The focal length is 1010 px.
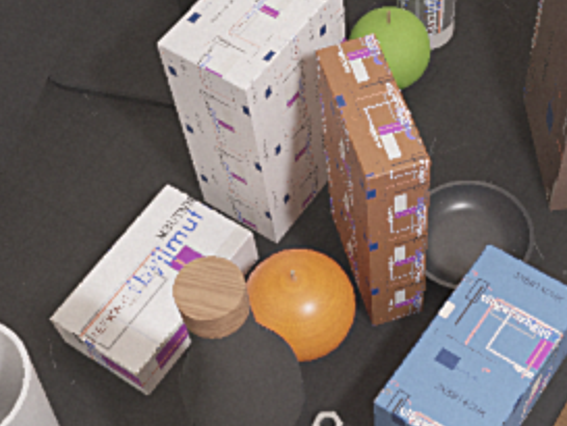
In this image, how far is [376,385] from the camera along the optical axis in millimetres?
630

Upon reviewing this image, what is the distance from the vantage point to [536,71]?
687 millimetres

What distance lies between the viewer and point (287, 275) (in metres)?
0.60

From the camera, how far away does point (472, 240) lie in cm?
67.6

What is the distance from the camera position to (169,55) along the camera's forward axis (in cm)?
58.5

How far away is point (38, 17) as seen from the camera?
0.59 m

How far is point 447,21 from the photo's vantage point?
29.86 inches

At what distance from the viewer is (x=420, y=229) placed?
56.8cm

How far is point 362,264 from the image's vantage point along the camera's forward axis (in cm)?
61.8
